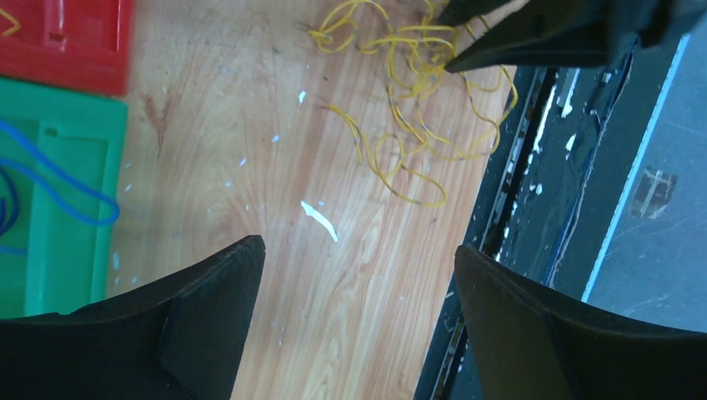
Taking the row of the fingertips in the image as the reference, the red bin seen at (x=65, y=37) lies above it.
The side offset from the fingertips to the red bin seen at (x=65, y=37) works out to 9cm left.
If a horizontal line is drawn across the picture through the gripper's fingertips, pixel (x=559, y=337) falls below it.
